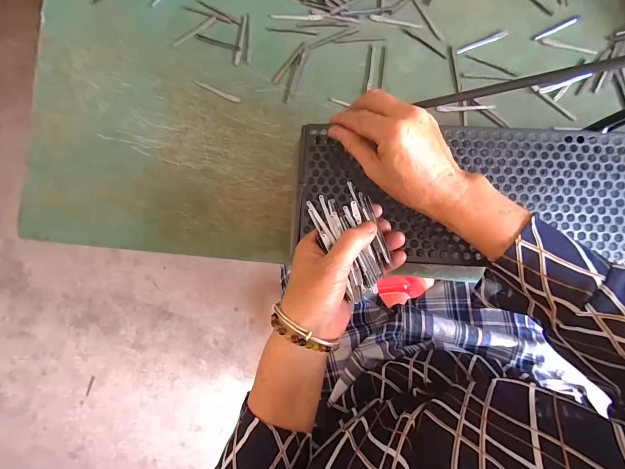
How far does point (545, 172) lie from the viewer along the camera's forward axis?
0.322m

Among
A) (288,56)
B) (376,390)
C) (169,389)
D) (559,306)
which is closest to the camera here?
(559,306)

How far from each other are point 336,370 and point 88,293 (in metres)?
1.009

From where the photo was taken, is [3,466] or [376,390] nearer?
[376,390]

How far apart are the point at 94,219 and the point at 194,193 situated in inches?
5.31

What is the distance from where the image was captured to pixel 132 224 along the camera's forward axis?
1.360 ft

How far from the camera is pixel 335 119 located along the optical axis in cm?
29.3

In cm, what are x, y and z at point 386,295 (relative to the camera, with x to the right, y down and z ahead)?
(19.9, 16.4, 85.7)

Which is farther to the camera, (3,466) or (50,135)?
(3,466)

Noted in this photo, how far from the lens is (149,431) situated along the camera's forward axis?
1037 mm

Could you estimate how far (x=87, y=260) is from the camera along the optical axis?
1049 millimetres

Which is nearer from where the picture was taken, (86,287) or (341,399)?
(341,399)

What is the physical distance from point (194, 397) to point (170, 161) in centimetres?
88.2

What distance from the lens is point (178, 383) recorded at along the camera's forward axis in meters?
1.017

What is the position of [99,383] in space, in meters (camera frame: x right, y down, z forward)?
(-0.706, 0.495, 1.054)

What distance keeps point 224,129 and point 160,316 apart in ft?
2.749

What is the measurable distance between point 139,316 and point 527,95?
3.730 feet

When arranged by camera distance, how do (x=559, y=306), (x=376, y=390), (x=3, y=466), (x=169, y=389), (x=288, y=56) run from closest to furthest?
(x=559, y=306) < (x=376, y=390) < (x=288, y=56) < (x=169, y=389) < (x=3, y=466)

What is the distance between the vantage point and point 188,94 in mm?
420

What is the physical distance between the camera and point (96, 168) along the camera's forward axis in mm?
415

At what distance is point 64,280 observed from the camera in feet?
3.499

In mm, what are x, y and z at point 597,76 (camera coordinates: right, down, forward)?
(354, -196, 394)

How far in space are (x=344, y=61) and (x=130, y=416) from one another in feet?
3.946
